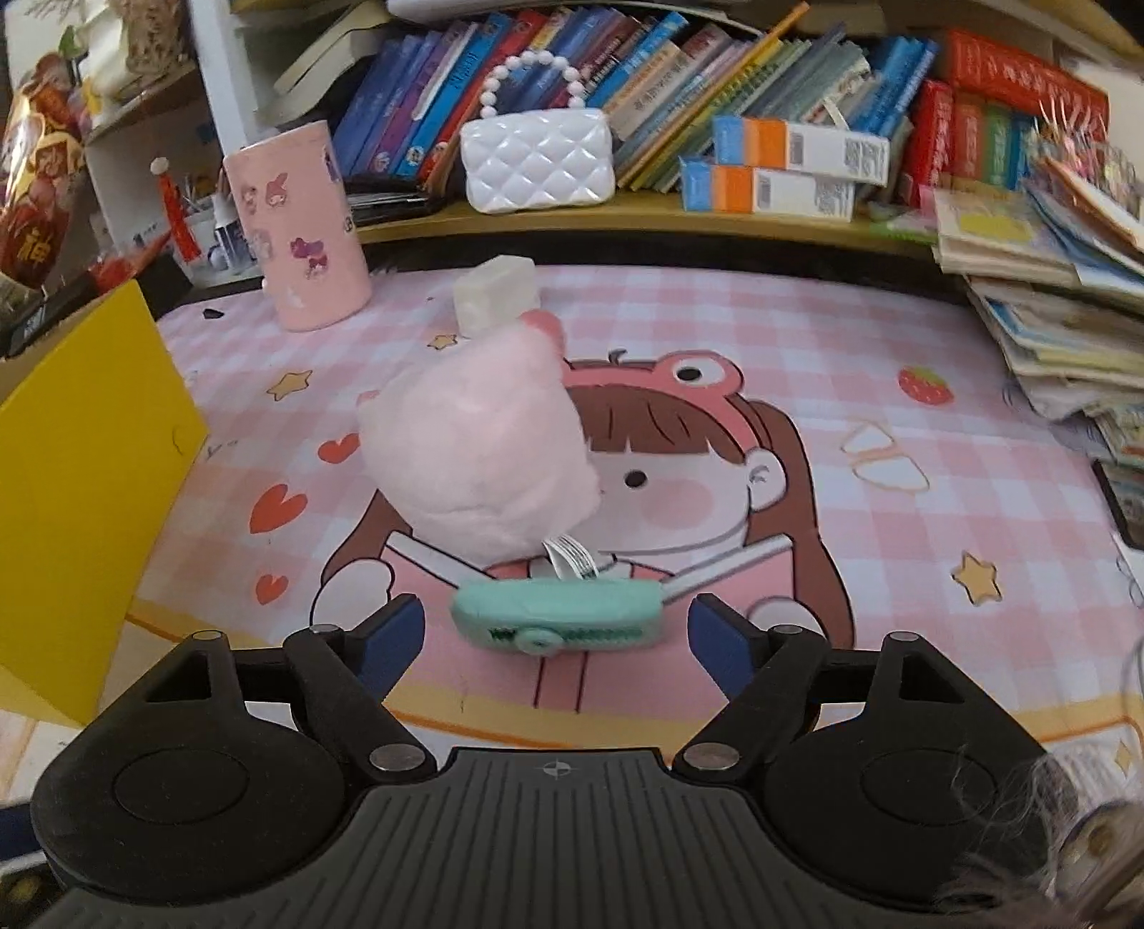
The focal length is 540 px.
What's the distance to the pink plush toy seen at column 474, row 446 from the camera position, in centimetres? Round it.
About 16cm
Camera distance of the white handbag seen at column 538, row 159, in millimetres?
About 375mm
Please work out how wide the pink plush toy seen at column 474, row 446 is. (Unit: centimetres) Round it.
About 7cm
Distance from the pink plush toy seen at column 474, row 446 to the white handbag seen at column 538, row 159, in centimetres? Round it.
About 33cm
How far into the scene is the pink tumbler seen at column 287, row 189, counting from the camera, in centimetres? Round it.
About 31cm
